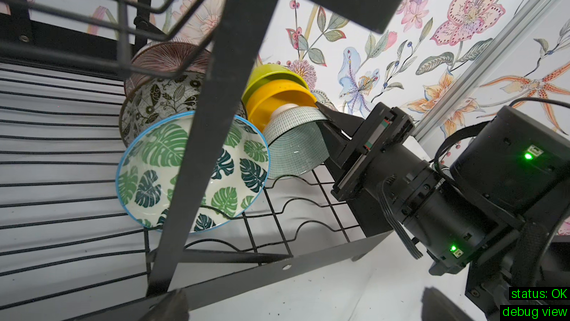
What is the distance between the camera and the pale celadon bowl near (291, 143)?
Around 0.332m.

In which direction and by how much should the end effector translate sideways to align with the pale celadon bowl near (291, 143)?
Left by 0.014m.

